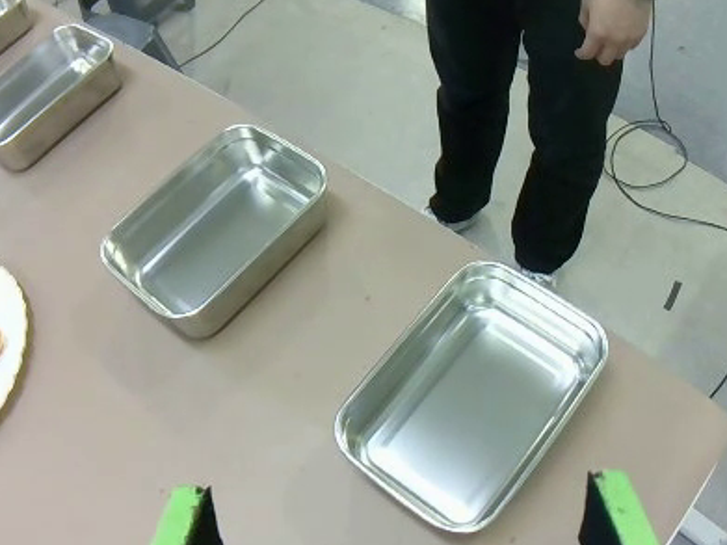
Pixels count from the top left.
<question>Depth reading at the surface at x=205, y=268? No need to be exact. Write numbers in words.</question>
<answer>fifty-eight centimetres</answer>
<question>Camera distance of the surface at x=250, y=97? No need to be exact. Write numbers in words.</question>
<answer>two hundred four centimetres</answer>
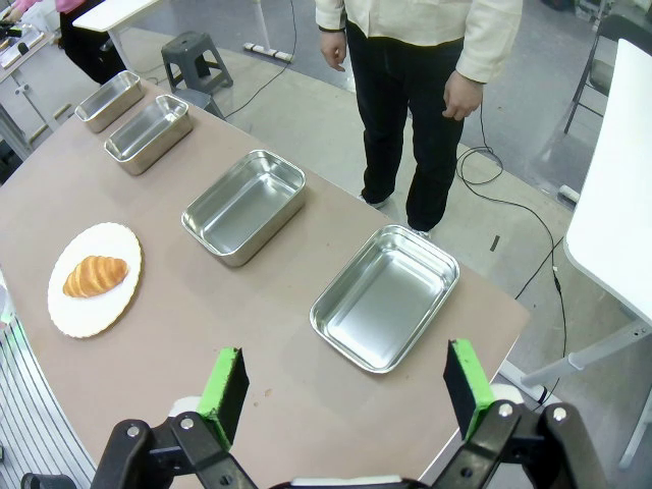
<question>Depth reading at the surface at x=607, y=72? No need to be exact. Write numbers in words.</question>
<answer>one hundred forty centimetres</answer>
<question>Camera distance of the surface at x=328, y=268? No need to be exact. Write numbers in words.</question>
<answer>fifty-three centimetres</answer>
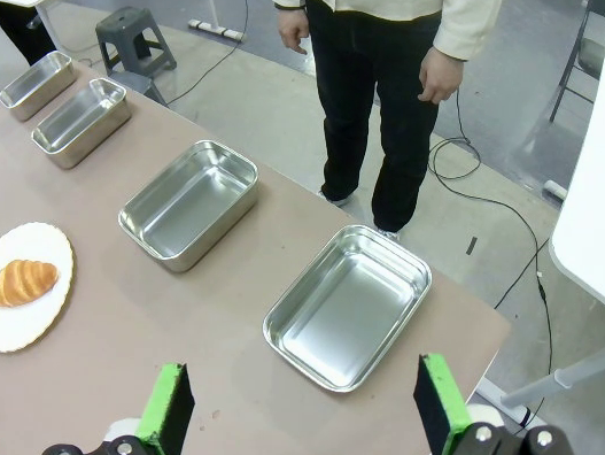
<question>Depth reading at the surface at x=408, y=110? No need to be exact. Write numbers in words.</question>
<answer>one hundred one centimetres</answer>
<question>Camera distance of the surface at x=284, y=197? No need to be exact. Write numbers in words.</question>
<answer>sixty centimetres</answer>
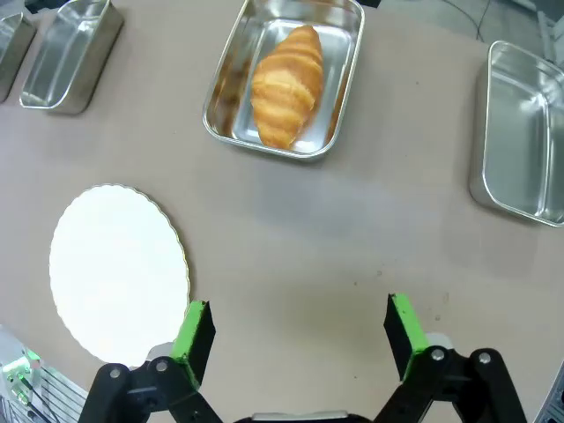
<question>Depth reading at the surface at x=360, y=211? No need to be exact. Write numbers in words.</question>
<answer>thirty-one centimetres</answer>
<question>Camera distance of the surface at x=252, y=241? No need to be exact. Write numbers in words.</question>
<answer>thirty-two centimetres</answer>
